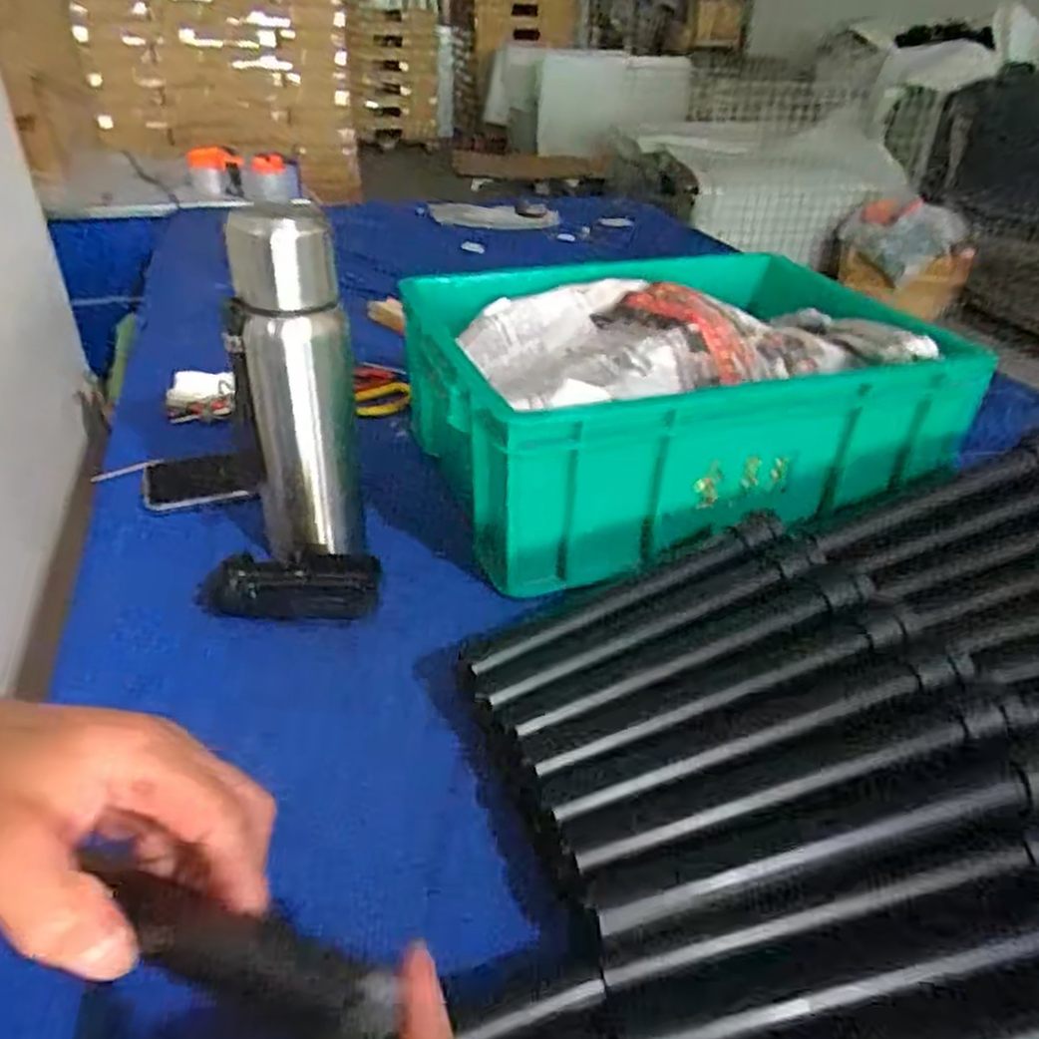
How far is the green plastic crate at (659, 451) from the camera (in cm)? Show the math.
Edge pixels: (410, 425), (995, 372)
Actual size ≈ 51.0 cm
Size in pixels = √((995 - 410)² + (425 - 372)²) = 587 px
Focal length ≈ 750 px
Depth = focal length × actual size / size in pixels = 750 × 51.0 / 587 = 65.2 cm
